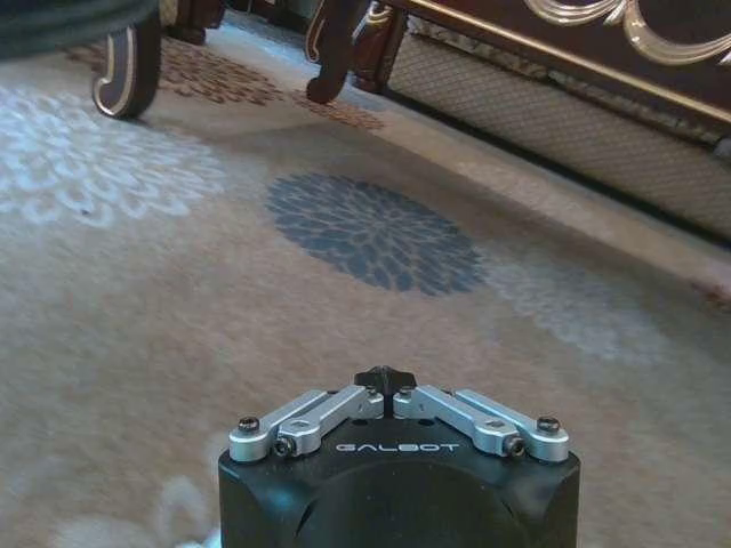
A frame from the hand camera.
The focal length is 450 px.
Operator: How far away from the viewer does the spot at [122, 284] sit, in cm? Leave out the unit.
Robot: 43.2
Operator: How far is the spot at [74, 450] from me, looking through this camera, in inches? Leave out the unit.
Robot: 11.4
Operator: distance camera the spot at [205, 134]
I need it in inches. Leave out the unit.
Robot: 32.8
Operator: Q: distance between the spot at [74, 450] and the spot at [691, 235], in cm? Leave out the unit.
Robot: 177.0
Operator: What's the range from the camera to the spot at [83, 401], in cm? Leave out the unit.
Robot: 32.0
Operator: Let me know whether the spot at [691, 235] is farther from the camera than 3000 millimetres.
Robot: nope
